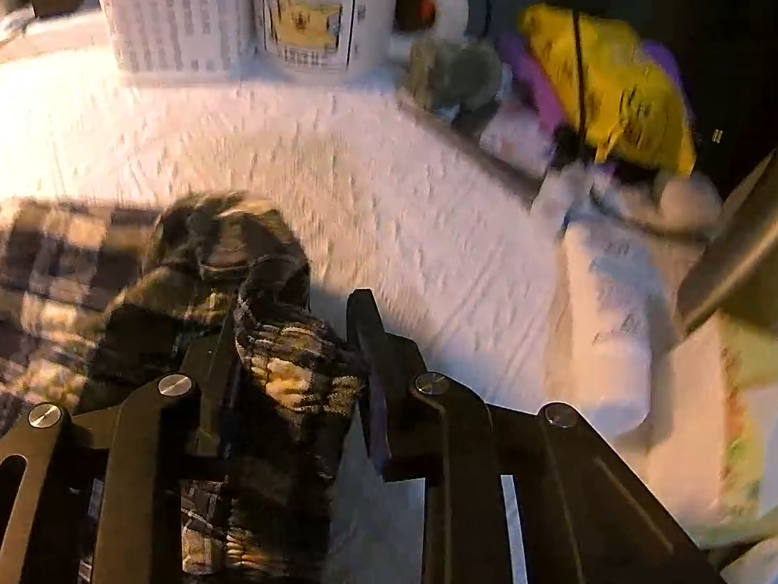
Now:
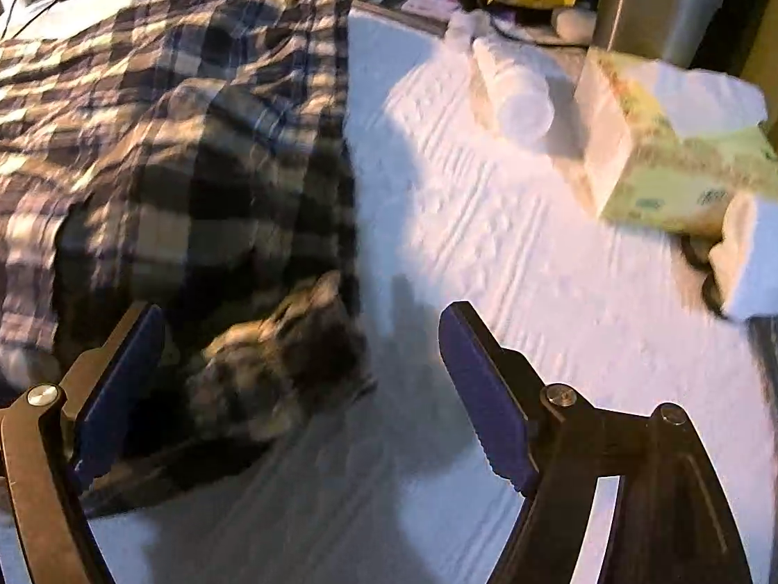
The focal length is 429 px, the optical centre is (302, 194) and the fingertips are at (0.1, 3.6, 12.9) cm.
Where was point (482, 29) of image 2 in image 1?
[578, 200]
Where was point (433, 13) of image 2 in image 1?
[520, 159]
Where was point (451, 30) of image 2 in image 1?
[543, 203]
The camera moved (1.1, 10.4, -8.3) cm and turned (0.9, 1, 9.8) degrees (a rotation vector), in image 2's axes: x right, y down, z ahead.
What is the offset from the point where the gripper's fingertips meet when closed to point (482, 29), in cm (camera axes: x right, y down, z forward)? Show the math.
Match in image 1: (578, 200)
Lens distortion: too large to triangulate
Depth by eye ≈ 28.2 cm
Right of the camera ≈ 13.4 cm
Down from the camera ≈ -12.2 cm
Offset = (right, down, depth) - fingertips = (13.4, -12.2, 28.2) - (0.1, 3.6, 12.9) = (13.3, -15.8, 15.3) cm
Would the fingertips close on that exact spot? no
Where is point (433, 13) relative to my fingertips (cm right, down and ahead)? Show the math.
Match in image 1: (520, 159)
Lens distortion: too large to triangulate
Depth by eye ≈ 30.2 cm
Right of the camera ≈ 10.2 cm
Down from the camera ≈ -14.1 cm
Offset = (right, down, depth) - fingertips = (10.2, -14.1, 30.2) - (0.1, 3.6, 12.9) = (10.1, -17.7, 17.3) cm
Would the fingertips close on that exact spot? no
